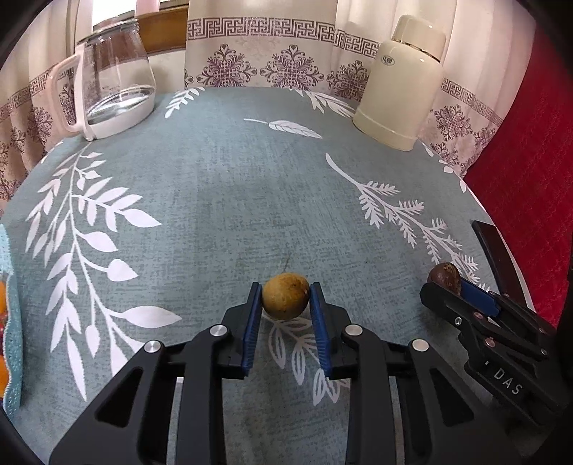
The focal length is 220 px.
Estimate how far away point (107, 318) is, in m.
0.103
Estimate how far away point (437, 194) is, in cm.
24.9
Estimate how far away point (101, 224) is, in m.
0.145
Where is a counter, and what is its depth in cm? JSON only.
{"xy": [222, 200], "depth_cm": 18.1}
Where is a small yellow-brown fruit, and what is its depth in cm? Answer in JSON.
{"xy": [285, 300], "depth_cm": 10.7}
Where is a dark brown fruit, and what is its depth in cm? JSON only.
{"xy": [443, 277], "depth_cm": 12.3}
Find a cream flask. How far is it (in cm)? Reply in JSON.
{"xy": [400, 86], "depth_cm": 24.3}
